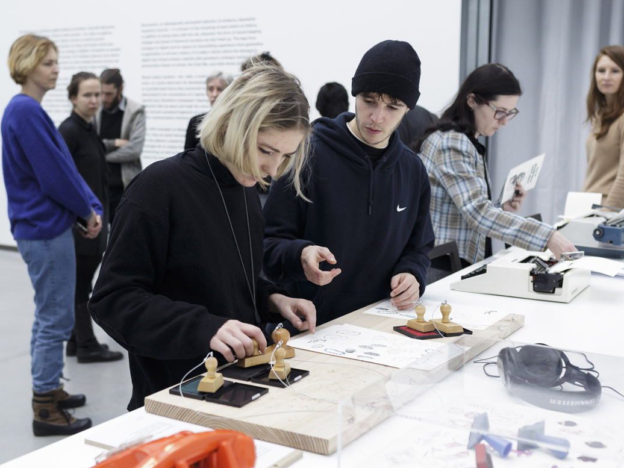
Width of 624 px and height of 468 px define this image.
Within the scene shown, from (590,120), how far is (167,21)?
3415 millimetres

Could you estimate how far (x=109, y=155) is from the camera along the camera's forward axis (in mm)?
4871

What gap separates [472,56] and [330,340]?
3478 mm

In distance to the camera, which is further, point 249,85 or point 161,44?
point 161,44

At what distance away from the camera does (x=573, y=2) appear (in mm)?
4633

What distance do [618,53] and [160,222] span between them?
3.27 m

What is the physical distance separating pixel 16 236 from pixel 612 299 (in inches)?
87.6

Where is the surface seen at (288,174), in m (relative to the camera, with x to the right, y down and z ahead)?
(-0.07, -0.16, 1.97)

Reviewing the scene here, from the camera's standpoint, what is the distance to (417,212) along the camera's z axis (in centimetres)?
219

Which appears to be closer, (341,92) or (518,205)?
(518,205)

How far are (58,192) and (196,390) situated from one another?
1739 mm

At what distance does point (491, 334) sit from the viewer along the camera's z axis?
1.77 m

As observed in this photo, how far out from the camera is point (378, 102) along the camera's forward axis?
199cm

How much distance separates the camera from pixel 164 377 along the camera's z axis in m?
1.59

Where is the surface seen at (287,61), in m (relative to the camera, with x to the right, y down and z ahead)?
(-0.19, -1.29, 5.34)

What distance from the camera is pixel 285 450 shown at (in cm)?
113

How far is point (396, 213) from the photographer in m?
2.12

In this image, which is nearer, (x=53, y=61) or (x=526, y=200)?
(x=53, y=61)

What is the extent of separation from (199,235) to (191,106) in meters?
4.49

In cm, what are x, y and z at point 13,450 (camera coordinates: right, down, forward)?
(-119, 86, 280)

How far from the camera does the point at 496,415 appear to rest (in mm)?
1120

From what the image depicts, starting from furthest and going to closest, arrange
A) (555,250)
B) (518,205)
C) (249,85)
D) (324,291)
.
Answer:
(518,205) > (555,250) > (324,291) > (249,85)

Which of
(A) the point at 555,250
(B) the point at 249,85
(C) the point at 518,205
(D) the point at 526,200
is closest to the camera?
(B) the point at 249,85
